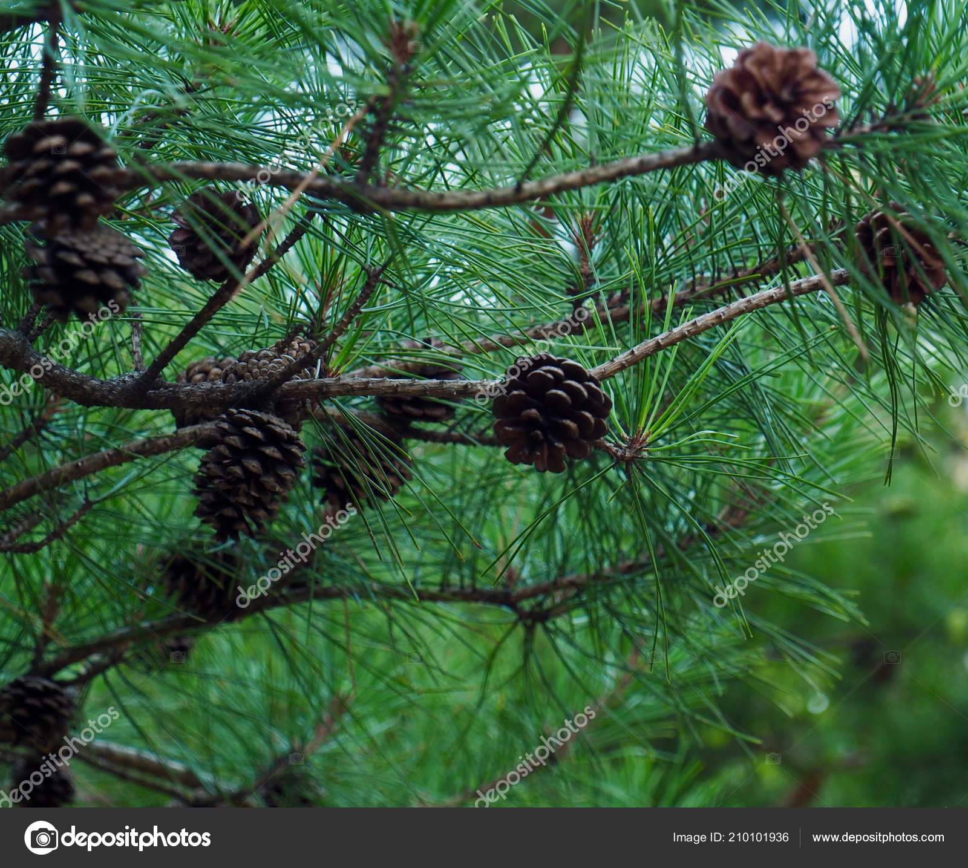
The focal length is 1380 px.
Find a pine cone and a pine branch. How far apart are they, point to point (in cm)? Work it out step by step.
Pine cone: pixel (772, 108), depth: about 52.6 cm
Pine branch: pixel (416, 195), depth: about 52.7 cm
Offset in the image plane: about 14.0 cm
Depth offset = 52.7 - 52.6 = 0.1 cm
Total distance = sqrt(offset in the image plane^2 + depth offset^2) = sqrt(14.0^2 + 0.1^2) = 14.0 cm
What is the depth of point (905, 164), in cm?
58.4
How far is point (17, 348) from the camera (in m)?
0.66
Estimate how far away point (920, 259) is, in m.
0.63
